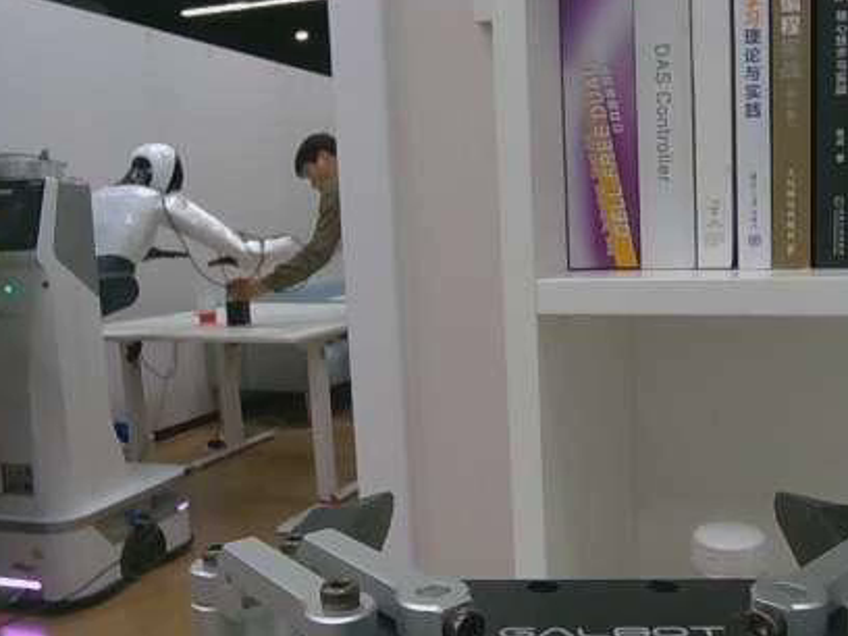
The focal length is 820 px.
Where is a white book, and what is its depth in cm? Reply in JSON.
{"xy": [661, 34], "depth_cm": 44.4}
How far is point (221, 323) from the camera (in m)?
3.276
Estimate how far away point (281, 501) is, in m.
3.338
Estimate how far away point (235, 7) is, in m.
6.251
